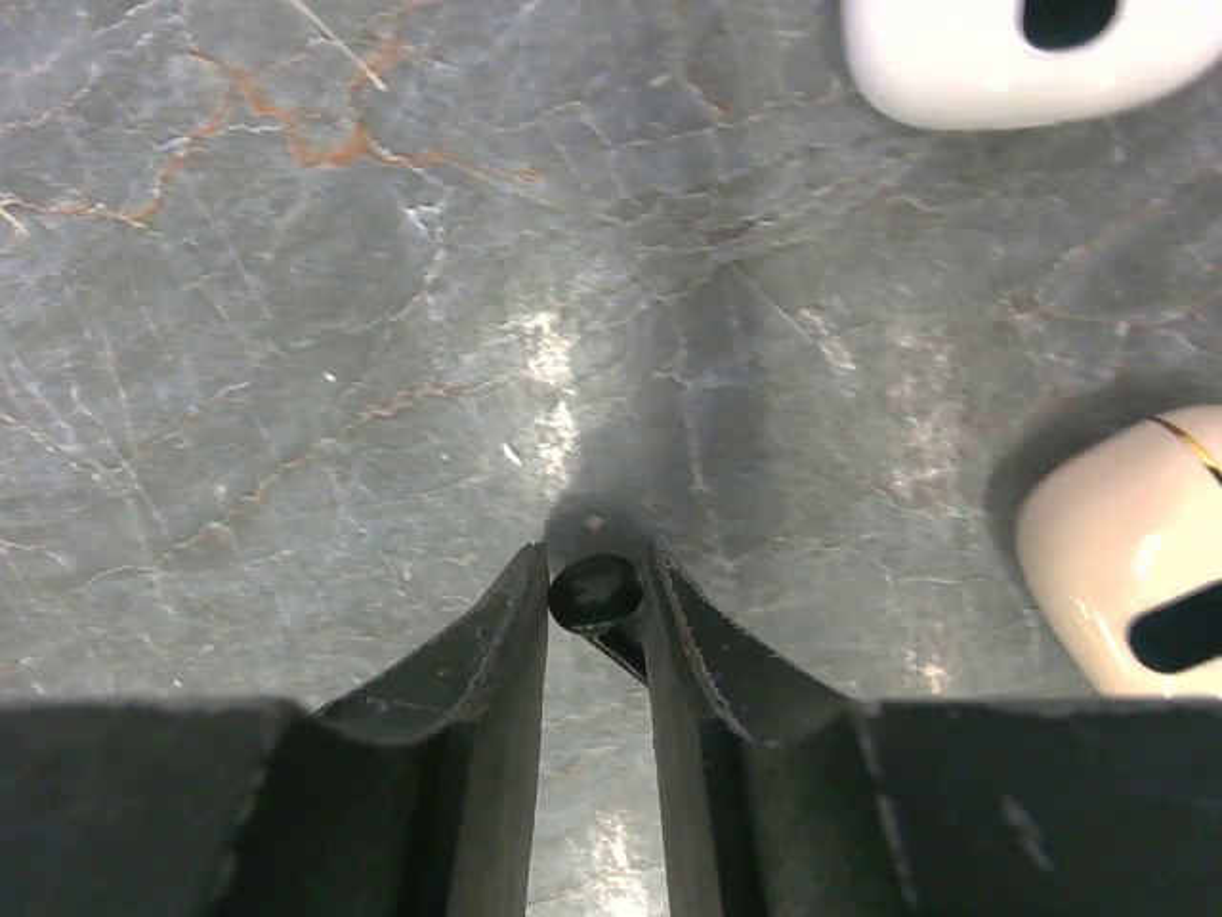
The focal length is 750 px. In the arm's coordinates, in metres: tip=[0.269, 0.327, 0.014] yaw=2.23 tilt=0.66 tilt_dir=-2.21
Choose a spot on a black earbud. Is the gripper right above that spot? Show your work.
Black earbud: at (596, 597)
Spot straight below the gripper: (597, 564)
Gap right in the picture ≈ 0.001 m
Gap up in the picture ≈ -0.006 m
Picture right, in the arm's axes = (cos(yaw), sin(yaw)) = (cos(2.23), sin(2.23)) = (-0.612, 0.790)
Picture up, in the arm's axes = (-sin(yaw), cos(yaw)) = (-0.790, -0.612)
Move = gap right · picture right + gap up · picture up = 0.001 · (-0.612, 0.790) + (-0.006) · (-0.790, -0.612) = (0.004, 0.004) m
Goal = tip + move = (0.269, 0.327) + (0.004, 0.004) = (0.273, 0.331) m
Length of the move = √(0.004² + 0.004²) = 0.006 m
Lined up (within 0.02 m)? 0.006 < 0.02, so yes
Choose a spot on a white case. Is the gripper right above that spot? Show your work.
White case: at (955, 58)
Spot straight below the gripper: (597, 564)
Gap right in the picture ≈ 0.056 m
Gap up in the picture ≈ 0.085 m
Picture right, in the arm's axes = (cos(yaw), sin(yaw)) = (cos(2.23), sin(2.23)) = (-0.612, 0.790)
Picture up, in the arm's axes = (-sin(yaw), cos(yaw)) = (-0.790, -0.612)
Move = gap right · picture right + gap up · picture up = 0.056 · (-0.612, 0.790) + 0.085 · (-0.790, -0.612) = (-0.101, -0.008) m
Goal = tip + move = (0.269, 0.327) + (-0.101, -0.008) = (0.168, 0.319) m
Length of the move = √((-0.101)² + (-0.008)²) = 0.101 m
Lined up (within 0.02 m)? 0.101 ≥ 0.02, so no
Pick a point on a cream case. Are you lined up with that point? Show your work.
Cream case: at (1108, 535)
Spot straight below the gripper: (597, 564)
Gap right in the picture ≈ 0.085 m
Gap up in the picture ≈ 0.016 m
Picture right, in the arm's axes = (cos(yaw), sin(yaw)) = (cos(2.23), sin(2.23)) = (-0.612, 0.790)
Picture up, in the arm's axes = (-sin(yaw), cos(yaw)) = (-0.790, -0.612)
Move = gap right · picture right + gap up · picture up = 0.085 · (-0.612, 0.790) + 0.016 · (-0.790, -0.612) = (-0.065, 0.057) m
Goal = tip + move = (0.269, 0.327) + (-0.065, 0.057) = (0.204, 0.384) m
Length of the move = √((-0.065)² + 0.057²) = 0.086 m
Lined up (within 0.02 m)? 0.086 ≥ 0.02, so no
